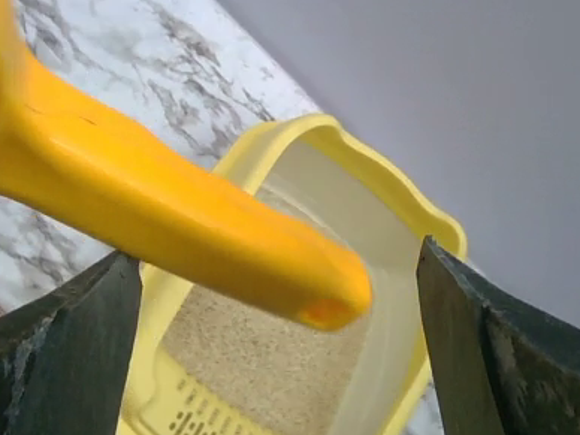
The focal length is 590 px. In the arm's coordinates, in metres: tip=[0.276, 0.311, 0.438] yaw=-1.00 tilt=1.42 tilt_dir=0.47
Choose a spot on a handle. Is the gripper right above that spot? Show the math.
Handle: pixel (72, 157)
Spot straight below the gripper: (280, 260)
Gap right in the picture ~ -0.056 m
Gap up in the picture ~ 0.005 m
Picture right, in the arm's axes = (cos(yaw), sin(yaw)) = (cos(-1.00), sin(-1.00)) = (0.540, -0.841)
Picture up, in the arm's axes = (-sin(yaw), cos(yaw)) = (0.841, 0.540)
Move = gap right * picture right + gap up * picture up = -0.056 * (0.540, -0.841) + 0.005 * (0.841, 0.540) = (-0.026, 0.050) m
New position = tip + move = (0.276, 0.311) + (-0.026, 0.050) = (0.250, 0.361) m
Distance to move = sqrt((-0.026)**2 + 0.050**2) = 0.056 m
Lined up (within 0.02 m)? 0.056 >= 0.02, so no
